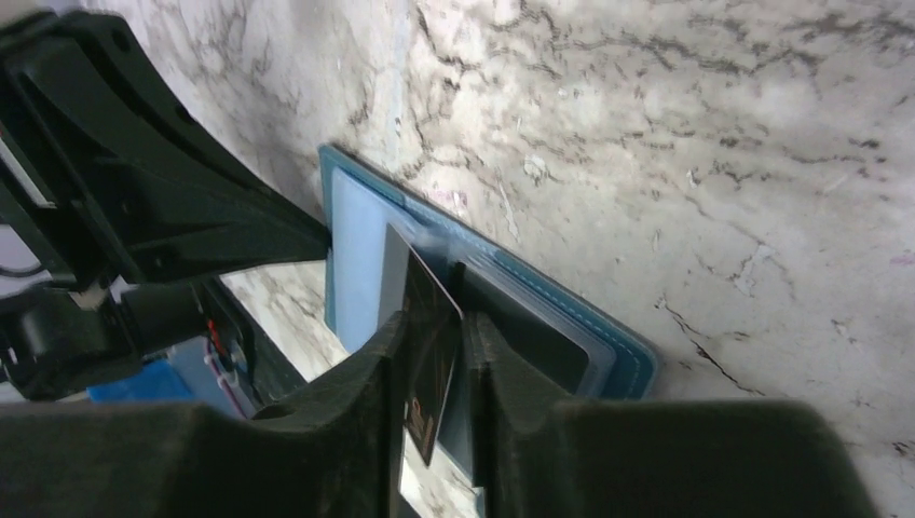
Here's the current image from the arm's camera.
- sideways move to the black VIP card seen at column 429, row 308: 0.4 cm to the left
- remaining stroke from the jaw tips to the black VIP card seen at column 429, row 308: 1.3 cm
